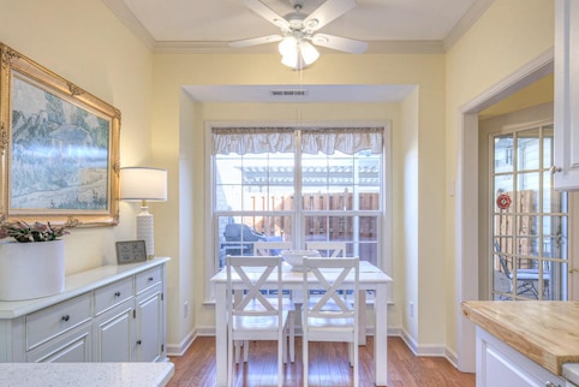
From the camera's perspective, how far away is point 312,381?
2.45 m

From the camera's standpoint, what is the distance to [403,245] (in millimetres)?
3437

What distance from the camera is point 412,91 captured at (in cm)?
322

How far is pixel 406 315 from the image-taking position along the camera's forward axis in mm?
3258

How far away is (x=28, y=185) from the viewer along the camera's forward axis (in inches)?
67.5

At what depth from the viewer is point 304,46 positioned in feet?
8.12

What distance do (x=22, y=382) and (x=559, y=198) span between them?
9.83ft

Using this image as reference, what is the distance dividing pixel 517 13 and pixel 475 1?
0.50 meters

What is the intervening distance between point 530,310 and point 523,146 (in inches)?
71.9

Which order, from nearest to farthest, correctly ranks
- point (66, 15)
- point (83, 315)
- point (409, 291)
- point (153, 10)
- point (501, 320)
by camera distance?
1. point (501, 320)
2. point (83, 315)
3. point (66, 15)
4. point (153, 10)
5. point (409, 291)

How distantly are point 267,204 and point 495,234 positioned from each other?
2.15m

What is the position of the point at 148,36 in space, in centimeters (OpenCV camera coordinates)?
(-121, -134, 304)

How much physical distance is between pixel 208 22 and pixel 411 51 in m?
1.75

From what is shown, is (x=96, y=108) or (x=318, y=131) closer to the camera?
(x=96, y=108)

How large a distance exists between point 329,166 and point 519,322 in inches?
104

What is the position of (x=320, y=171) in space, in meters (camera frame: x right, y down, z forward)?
(0.33, -0.23, 3.64)

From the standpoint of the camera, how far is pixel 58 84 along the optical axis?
1953 mm

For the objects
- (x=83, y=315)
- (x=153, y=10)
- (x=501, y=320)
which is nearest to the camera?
(x=501, y=320)

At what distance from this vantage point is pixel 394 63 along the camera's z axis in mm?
3096

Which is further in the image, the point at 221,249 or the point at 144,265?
the point at 221,249

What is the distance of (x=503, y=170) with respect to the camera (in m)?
2.73

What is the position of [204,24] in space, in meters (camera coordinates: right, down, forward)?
(-0.68, -1.35, 2.85)

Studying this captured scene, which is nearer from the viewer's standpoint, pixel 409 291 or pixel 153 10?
pixel 153 10
